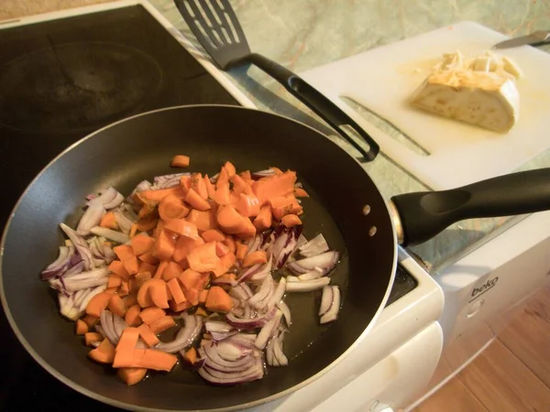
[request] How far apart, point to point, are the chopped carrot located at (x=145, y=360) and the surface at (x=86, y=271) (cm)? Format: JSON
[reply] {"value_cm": 8.9}
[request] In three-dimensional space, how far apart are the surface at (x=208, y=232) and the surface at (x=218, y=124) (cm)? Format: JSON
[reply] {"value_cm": 11.8}
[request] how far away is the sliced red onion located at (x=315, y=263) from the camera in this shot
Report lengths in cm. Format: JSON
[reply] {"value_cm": 45.1}
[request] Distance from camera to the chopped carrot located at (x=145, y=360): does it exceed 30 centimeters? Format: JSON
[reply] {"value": true}
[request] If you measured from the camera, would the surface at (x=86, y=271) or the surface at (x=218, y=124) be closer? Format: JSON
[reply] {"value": "surface at (x=86, y=271)"}
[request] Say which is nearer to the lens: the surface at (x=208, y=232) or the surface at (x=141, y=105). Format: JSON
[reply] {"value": "surface at (x=208, y=232)"}
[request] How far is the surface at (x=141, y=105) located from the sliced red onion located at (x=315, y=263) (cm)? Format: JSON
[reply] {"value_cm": 23.4}
